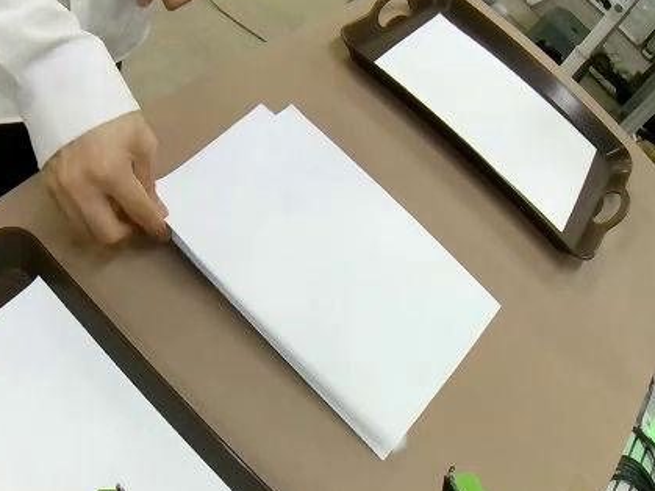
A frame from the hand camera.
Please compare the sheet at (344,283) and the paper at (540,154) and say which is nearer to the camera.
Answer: sheet
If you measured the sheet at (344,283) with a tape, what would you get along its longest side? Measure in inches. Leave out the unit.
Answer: 12.0
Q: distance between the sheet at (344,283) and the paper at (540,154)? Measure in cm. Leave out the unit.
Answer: 36.5
